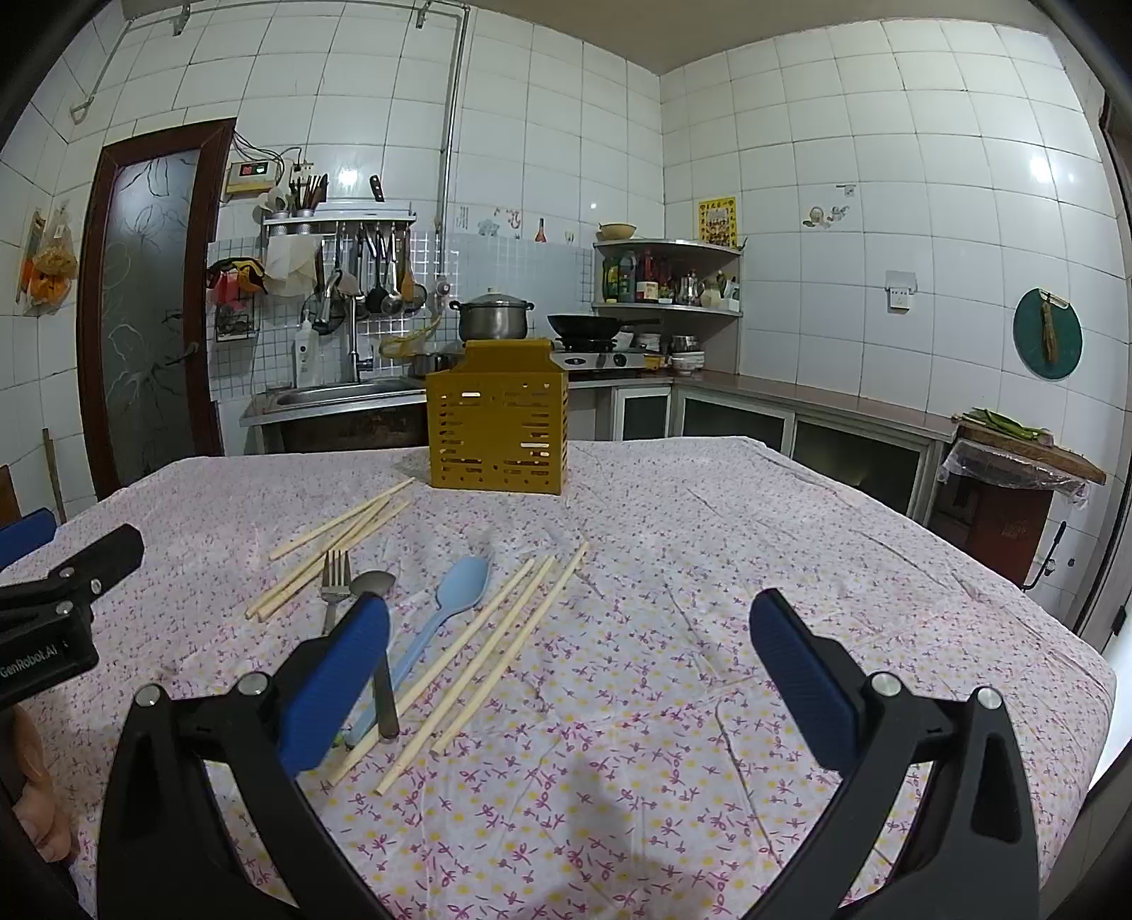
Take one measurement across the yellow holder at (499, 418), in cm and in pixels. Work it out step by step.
Real size ~ 15.3 cm
Opposite edges: (428, 416), (566, 416)
Apparent size = 566 - 428 = 138 px
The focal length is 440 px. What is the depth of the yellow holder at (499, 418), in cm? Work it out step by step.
Distance from the camera = focal length * real size / apparent size = 440 * 15.3 / 138 = 48.8 cm
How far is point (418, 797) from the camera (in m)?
0.132
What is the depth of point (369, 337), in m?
1.464
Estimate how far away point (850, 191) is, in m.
1.330
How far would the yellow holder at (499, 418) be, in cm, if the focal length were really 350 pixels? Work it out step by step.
Distance from the camera = focal length * real size / apparent size = 350 * 15.3 / 138 = 38.8 cm
